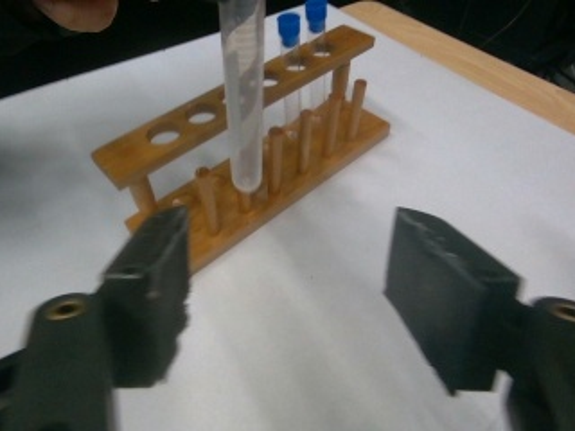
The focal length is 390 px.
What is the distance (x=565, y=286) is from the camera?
0.902 ft

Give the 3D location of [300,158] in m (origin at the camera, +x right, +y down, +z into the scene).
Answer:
(0.010, -0.044, 0.309)

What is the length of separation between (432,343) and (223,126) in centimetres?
20.4

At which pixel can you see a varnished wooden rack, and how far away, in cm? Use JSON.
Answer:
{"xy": [277, 162], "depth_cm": 28.2}

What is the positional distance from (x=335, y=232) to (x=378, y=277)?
4.7 cm

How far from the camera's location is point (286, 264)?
0.924 feet

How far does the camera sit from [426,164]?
35.2cm

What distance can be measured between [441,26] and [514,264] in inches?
55.84

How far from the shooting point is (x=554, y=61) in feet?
4.778

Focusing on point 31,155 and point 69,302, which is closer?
point 69,302

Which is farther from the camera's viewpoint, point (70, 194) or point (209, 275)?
point (70, 194)

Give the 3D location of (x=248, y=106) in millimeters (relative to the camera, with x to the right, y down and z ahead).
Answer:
(-16, -45, 161)

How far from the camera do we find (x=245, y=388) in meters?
0.225

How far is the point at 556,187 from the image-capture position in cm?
33.4

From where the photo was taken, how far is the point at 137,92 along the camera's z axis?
42.7 centimetres

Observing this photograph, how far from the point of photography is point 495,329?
7.3 cm

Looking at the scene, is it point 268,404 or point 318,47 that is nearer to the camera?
point 268,404

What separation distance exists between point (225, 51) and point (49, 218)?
0.811ft
